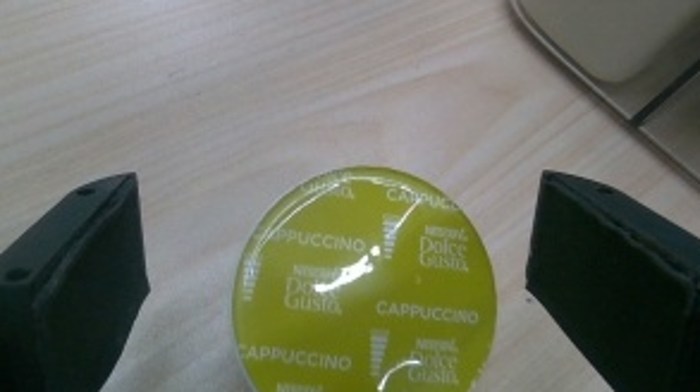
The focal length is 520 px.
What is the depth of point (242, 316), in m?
0.096
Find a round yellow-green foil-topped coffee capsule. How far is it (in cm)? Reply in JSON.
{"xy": [366, 309], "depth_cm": 9.9}
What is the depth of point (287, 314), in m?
0.097
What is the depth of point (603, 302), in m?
0.074
